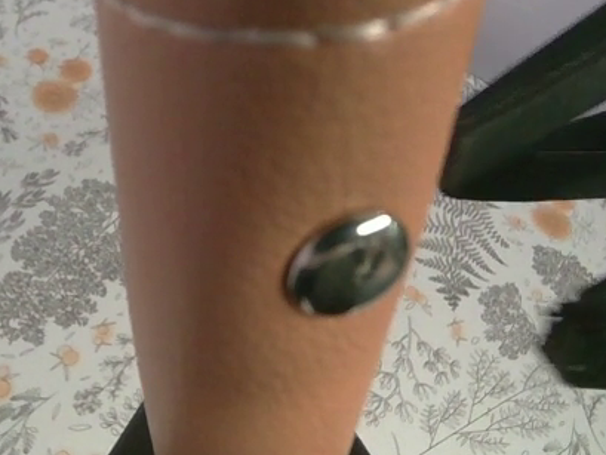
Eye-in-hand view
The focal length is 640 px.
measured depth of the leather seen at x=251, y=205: 4.4 centimeters.
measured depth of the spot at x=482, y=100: 9.8 centimeters.
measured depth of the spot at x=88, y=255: 47.1 centimeters.
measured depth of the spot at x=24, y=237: 46.3 centimeters.
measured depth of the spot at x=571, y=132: 12.2 centimeters.
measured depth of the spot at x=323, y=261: 4.7 centimeters.
